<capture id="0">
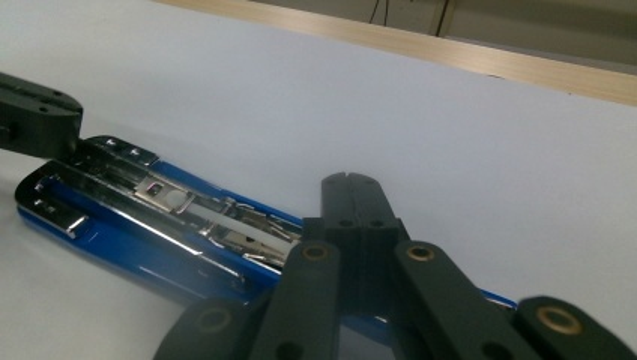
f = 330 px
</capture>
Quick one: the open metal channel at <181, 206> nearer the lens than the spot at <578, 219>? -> yes
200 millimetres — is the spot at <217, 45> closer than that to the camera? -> no
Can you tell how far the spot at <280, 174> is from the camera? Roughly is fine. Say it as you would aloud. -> one hundred eighty-one millimetres
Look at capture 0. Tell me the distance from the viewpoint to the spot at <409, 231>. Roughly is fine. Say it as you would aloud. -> one hundred fifty-eight millimetres
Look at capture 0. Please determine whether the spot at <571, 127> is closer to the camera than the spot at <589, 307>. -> no
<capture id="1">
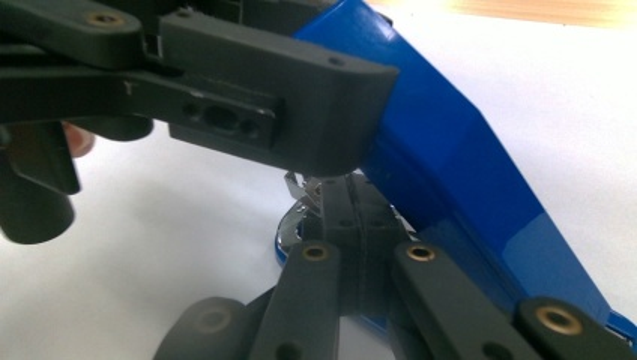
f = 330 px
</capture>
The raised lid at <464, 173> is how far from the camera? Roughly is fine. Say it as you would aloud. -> seventy-four millimetres
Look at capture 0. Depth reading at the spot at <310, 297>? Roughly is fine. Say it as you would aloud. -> fifty-six millimetres
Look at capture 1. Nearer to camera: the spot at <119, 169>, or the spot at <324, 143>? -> the spot at <324, 143>
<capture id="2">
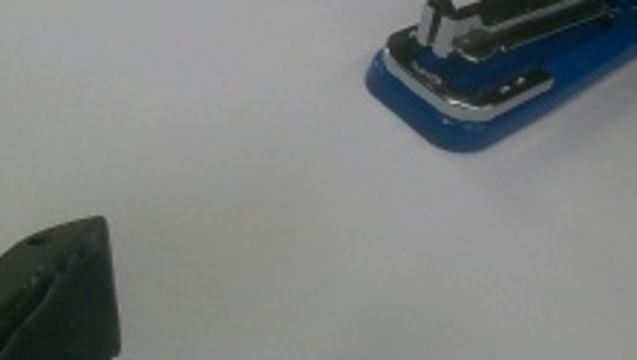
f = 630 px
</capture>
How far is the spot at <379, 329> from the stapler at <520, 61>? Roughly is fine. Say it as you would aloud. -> one hundred twenty-two millimetres
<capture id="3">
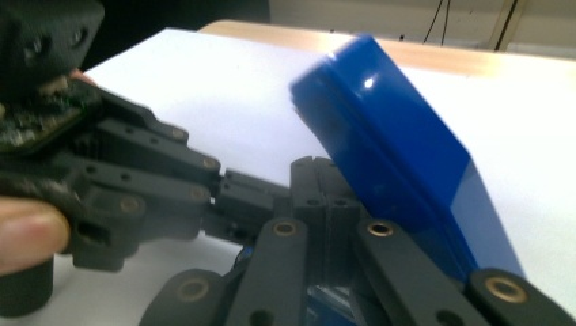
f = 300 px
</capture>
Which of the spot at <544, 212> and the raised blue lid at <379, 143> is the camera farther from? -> the spot at <544, 212>
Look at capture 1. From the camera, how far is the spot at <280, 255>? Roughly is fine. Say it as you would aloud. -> one hundred fifty millimetres
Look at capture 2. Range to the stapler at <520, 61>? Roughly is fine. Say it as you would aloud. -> two hundred thirty-five millimetres
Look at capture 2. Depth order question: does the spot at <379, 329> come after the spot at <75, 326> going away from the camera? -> yes
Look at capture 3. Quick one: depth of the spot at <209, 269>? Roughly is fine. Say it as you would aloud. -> one hundred fifty-three millimetres
